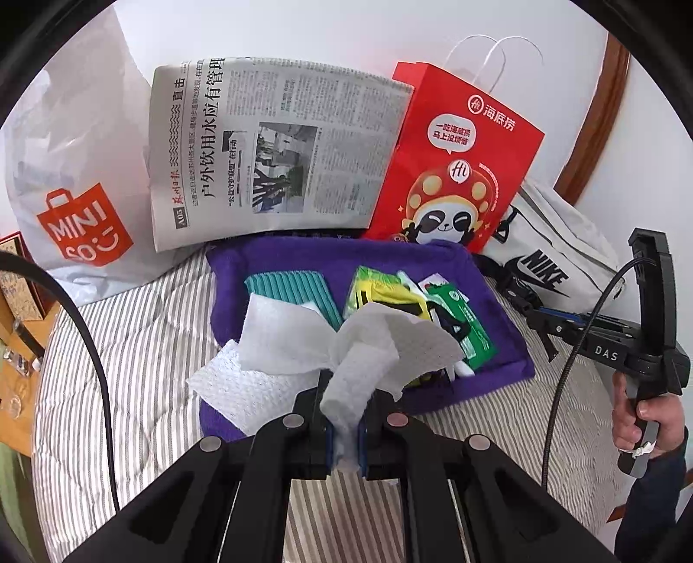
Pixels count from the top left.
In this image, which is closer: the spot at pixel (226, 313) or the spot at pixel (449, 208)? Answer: the spot at pixel (226, 313)
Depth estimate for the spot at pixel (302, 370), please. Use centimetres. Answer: roughly 11.9 cm
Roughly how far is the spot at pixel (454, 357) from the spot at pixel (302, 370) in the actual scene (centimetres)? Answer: roughly 7.7 cm
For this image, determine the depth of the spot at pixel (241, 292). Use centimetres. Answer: roughly 25.3 cm
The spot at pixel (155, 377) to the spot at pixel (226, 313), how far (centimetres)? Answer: roughly 9.9 cm
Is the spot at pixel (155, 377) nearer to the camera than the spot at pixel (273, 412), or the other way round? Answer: the spot at pixel (273, 412)
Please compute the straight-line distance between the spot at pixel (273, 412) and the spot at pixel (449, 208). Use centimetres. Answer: roughly 34.3 cm
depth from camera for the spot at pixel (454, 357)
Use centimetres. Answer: roughly 12.8 cm
